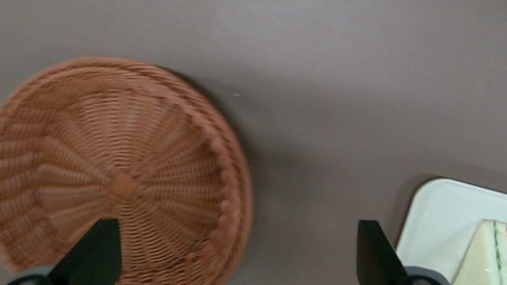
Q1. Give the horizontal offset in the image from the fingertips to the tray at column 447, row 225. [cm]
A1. right: 21 centimeters

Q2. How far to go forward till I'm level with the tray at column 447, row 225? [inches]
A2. 11 inches

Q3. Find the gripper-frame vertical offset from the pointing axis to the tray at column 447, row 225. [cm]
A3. down: 14 centimeters

